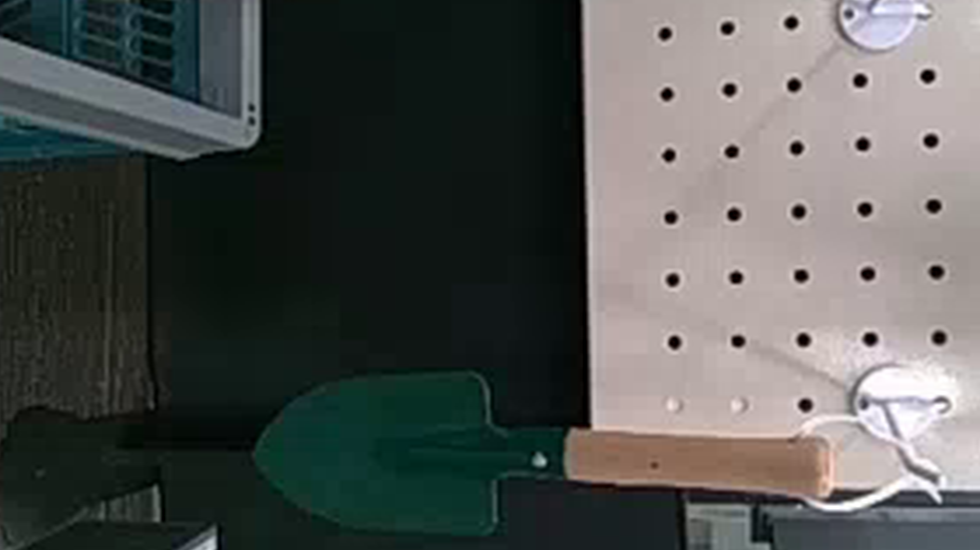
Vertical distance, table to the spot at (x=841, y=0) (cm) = 2.9
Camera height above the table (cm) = 38.5
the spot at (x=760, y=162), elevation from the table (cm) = 2.9
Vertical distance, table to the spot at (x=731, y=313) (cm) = 3.2
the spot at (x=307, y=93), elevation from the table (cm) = 0.0
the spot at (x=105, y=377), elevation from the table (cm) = 3.0
